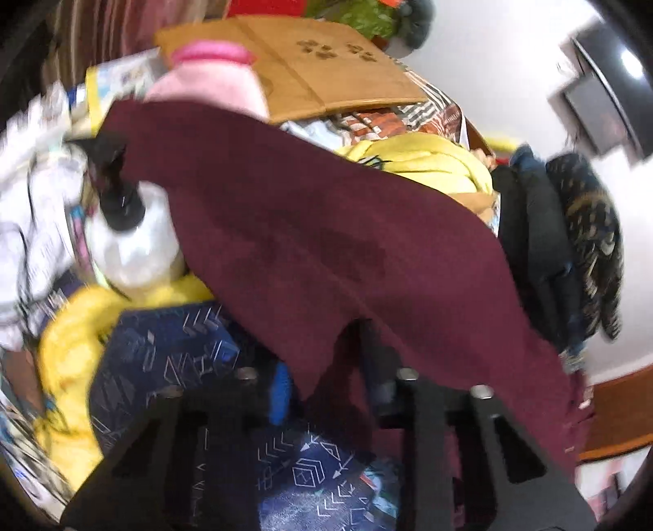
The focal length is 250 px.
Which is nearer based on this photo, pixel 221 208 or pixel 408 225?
pixel 221 208

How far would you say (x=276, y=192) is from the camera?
0.142 m

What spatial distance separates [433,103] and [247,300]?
2.843 ft

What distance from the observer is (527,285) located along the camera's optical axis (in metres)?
0.220

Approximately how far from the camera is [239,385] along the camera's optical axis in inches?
2.77

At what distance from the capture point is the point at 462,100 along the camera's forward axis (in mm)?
1037

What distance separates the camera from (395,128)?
42.7cm

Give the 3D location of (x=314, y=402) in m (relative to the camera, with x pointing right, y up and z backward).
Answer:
(-0.005, -0.063, -0.100)

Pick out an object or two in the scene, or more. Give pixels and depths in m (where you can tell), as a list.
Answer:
- pump bottle (130, 245)
- cardboard box (310, 69): 0.286 m

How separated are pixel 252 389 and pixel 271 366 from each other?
18 mm

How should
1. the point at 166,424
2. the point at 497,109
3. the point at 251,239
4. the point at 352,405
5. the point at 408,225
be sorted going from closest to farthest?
the point at 166,424 → the point at 352,405 → the point at 251,239 → the point at 408,225 → the point at 497,109

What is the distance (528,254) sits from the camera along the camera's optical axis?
8.25 inches

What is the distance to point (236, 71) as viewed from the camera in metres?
0.162

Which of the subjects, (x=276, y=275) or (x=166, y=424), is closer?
(x=166, y=424)

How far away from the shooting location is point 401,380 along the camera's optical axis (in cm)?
7.3

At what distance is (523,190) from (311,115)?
0.969 ft

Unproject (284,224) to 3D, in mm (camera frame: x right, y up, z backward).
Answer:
(-23, 20, -134)

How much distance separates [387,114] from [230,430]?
0.530 metres
